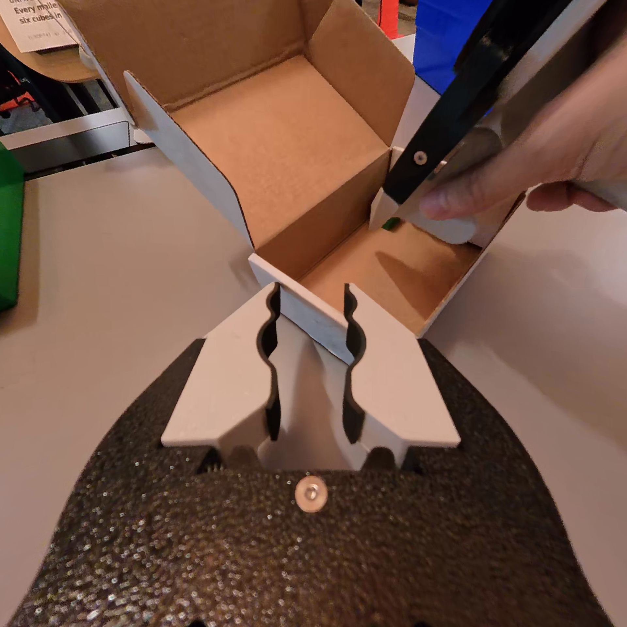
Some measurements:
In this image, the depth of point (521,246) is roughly 22 centimeters.
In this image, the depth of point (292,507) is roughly 5 centimeters.
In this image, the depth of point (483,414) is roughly 7 centimeters.
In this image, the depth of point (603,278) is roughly 20 centimeters.
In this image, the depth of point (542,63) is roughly 8 centimeters.
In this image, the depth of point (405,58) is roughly 17 centimeters.
